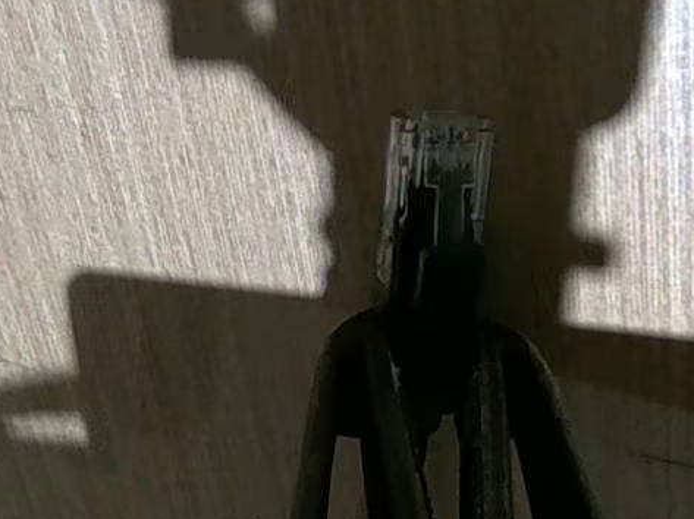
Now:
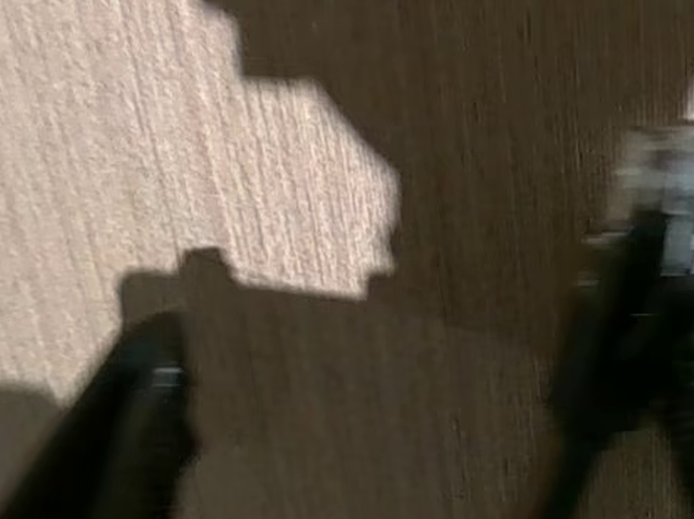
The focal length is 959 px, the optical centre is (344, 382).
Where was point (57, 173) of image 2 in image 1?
out of view
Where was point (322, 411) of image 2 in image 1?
[70, 476]
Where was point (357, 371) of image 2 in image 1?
[93, 442]
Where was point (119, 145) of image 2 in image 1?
out of view
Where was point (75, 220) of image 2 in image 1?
out of view
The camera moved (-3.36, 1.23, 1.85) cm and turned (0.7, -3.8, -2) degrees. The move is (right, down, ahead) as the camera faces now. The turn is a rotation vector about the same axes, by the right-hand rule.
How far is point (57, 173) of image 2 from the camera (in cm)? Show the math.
Same point in image 1: out of view, so can't triangulate
Estimated depth ≈ 15.1 cm
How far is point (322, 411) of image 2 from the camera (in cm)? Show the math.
Same point in image 1: (70, 476)
Lens distortion: small
With the camera's turn undone = (70, 476) rotated by (-0.7, 3.8, 2) degrees = (134, 478)
Disparity in x = 134 − 322 = -188 px
Pixels from centre = 134 − 344 = -210 px
Depth = (focal length × move right − pixels from centre × move ahead) / disparity = (959 × (-3.36) − (-210) × 1.85) / (-188) = (-3222.24 − (-388.5)) / (-188) = -2833.74 / (-188) = 15.1 cm
